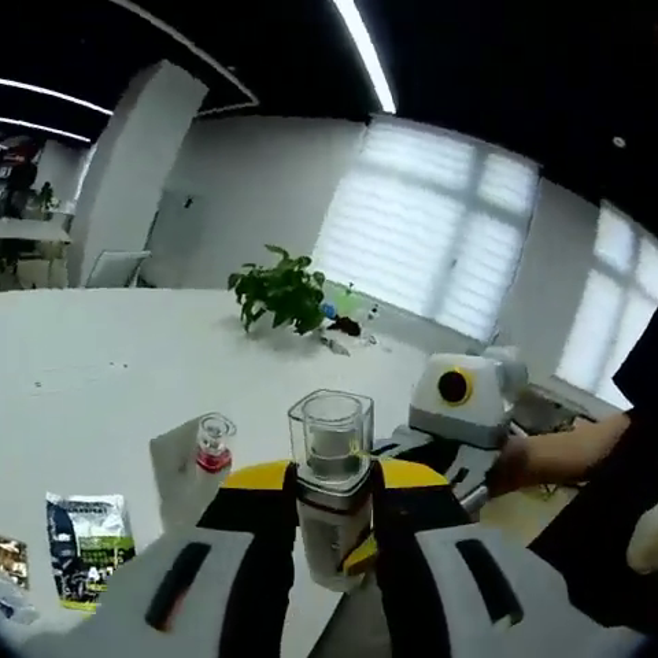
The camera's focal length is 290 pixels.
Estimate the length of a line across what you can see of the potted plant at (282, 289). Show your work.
True size ≈ 37.8 cm
Endpoints: (227, 287), (321, 291)
Size in the image = √((321 - 227)² + (291 - 287)²) = 94 px
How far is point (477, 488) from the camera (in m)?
0.136
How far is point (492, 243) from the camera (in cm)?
210.3
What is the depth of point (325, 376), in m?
0.937
